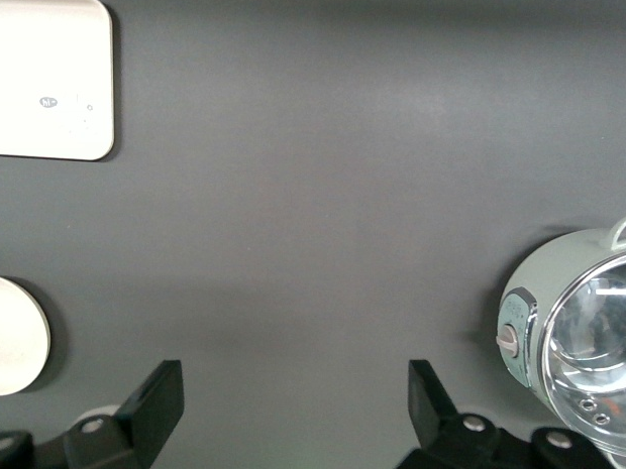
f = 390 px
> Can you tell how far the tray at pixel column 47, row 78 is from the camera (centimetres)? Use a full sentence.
In camera coordinates, the tray at pixel column 47, row 78 has a depth of 56.1 cm.
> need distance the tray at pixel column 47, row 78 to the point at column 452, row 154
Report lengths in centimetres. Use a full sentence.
The actual distance between the tray at pixel column 47, row 78 and the point at column 452, row 154 is close to 58.7 cm.
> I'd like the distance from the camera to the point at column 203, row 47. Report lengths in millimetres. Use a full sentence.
The point at column 203, row 47 has a depth from the camera of 541 mm.
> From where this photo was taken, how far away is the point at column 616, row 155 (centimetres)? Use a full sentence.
Measured from the camera, the point at column 616, row 155 is 52.0 cm away.
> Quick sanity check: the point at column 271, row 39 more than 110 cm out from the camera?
No.
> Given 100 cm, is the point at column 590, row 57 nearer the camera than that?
Yes.
